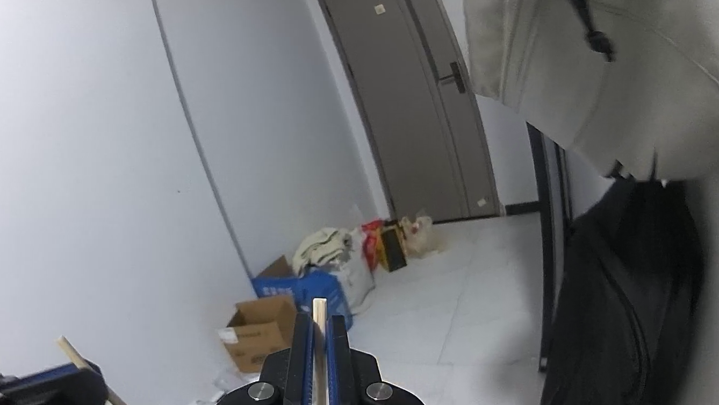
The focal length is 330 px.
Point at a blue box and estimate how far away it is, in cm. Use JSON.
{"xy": [277, 278], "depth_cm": 136.0}
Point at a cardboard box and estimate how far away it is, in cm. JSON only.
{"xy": [258, 329], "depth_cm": 111.2}
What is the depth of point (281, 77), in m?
1.76
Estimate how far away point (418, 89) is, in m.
2.08
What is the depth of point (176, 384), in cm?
104.1
